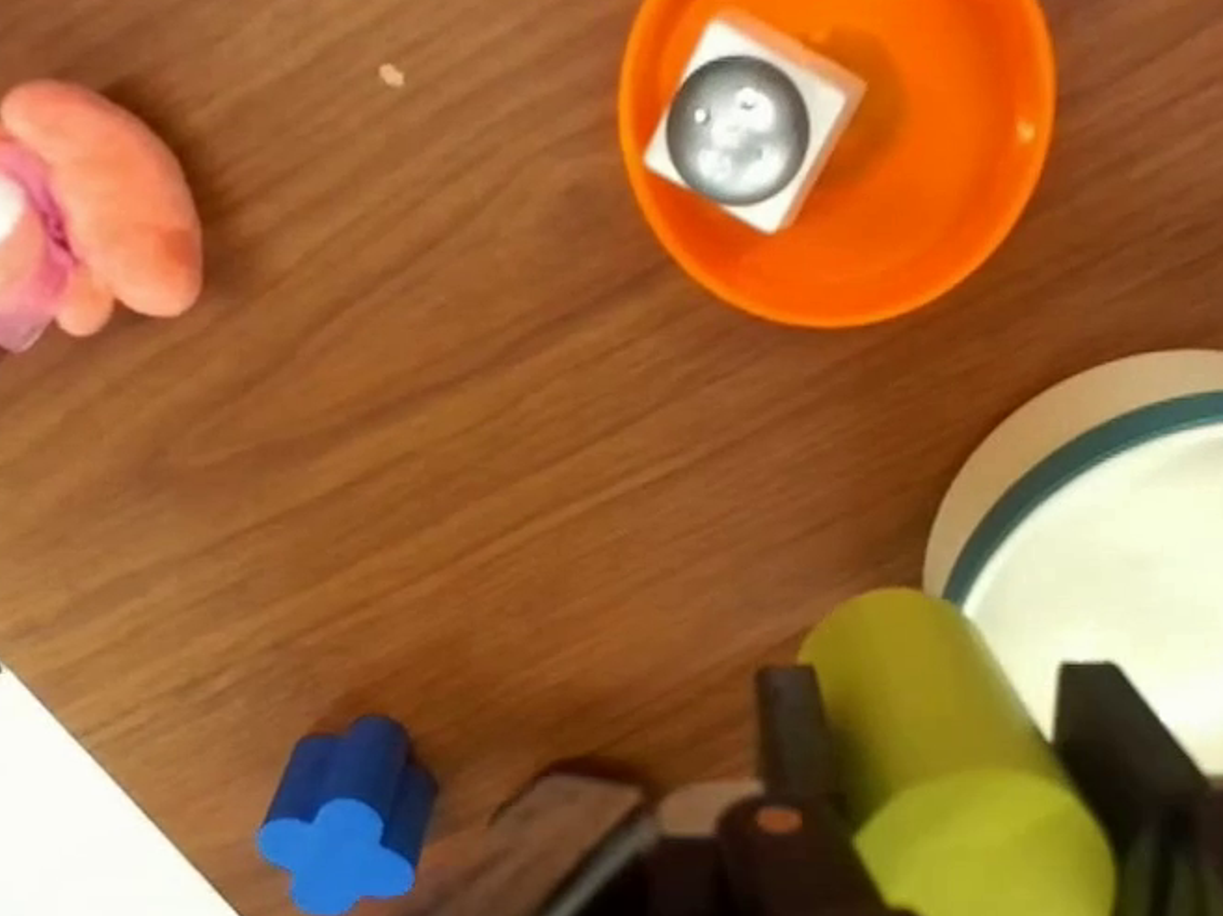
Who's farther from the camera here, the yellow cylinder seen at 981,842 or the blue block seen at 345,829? The blue block
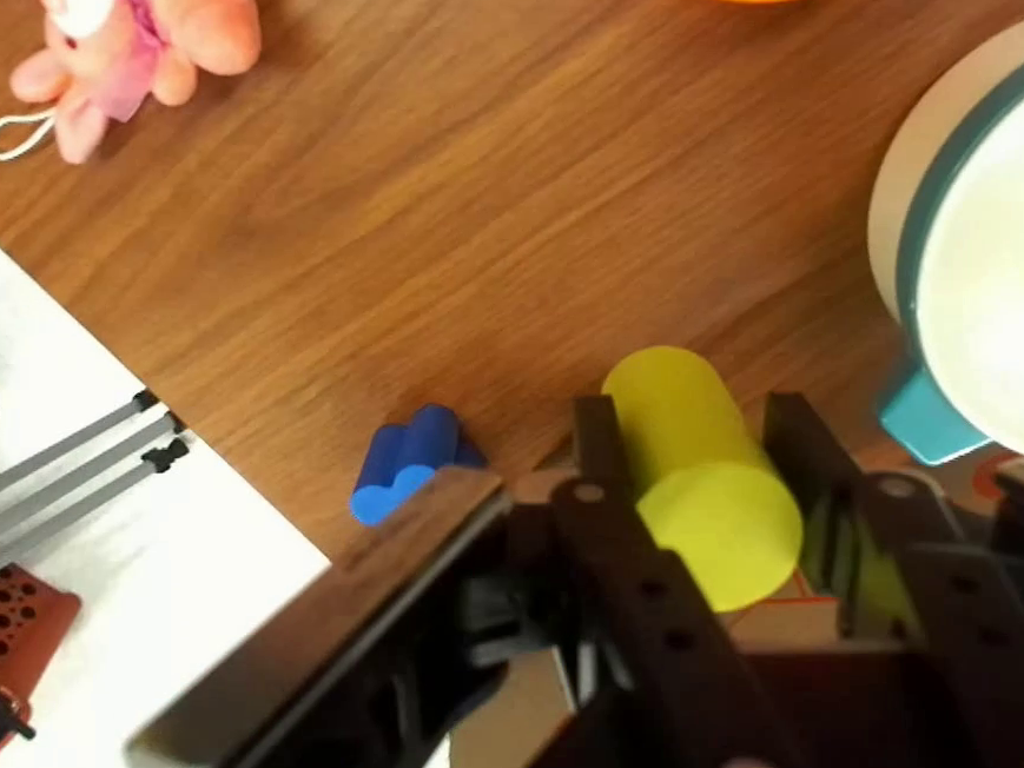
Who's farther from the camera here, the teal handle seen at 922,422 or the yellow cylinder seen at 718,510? The teal handle
